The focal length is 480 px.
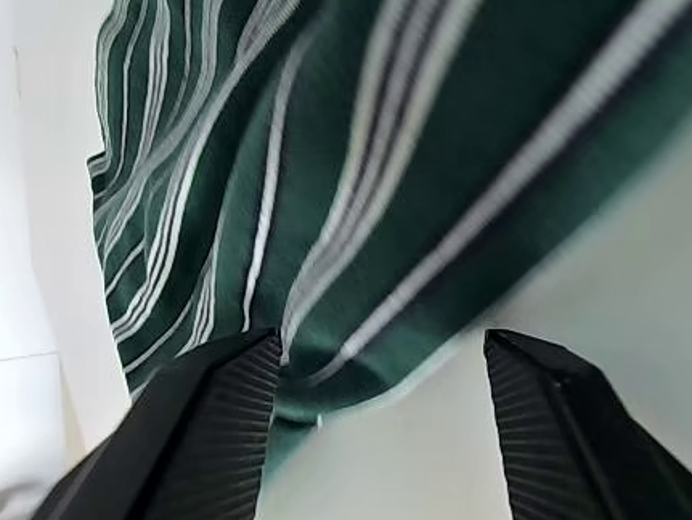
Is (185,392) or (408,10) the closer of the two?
(185,392)

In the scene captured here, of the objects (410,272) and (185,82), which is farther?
(185,82)

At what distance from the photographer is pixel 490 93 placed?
86 mm

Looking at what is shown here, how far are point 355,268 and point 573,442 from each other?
2.30 inches

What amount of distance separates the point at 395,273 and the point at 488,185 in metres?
0.025

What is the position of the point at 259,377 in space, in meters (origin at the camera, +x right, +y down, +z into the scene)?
(-0.015, 0.021, 0.086)

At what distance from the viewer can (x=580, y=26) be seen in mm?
80

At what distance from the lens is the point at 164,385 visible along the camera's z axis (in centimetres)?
7.0

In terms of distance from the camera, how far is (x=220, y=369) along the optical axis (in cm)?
7.3

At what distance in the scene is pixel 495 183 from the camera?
0.279ft

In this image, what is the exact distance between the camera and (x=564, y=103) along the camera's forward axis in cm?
8.2

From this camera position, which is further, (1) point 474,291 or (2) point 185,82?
(2) point 185,82

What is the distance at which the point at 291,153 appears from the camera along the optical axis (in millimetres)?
114

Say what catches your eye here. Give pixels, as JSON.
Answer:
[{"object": "cloth", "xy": [362, 148]}]

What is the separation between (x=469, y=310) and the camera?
9.1 centimetres

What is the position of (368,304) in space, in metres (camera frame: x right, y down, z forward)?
(0.005, 0.009, 0.103)
